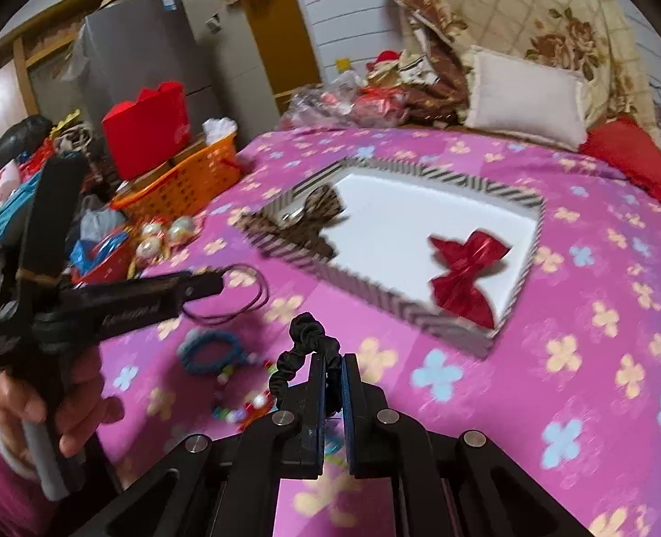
1. How much more distant than the black scrunchie at pixel x=309, y=332 is pixel x=458, y=256, in mm? Digits only.
101
2. camera to pixel x=373, y=461 distance pls
Give it in mm. Digits only.
61
3. distance camera pixel x=450, y=383
Give it in mm. Digits only.
179
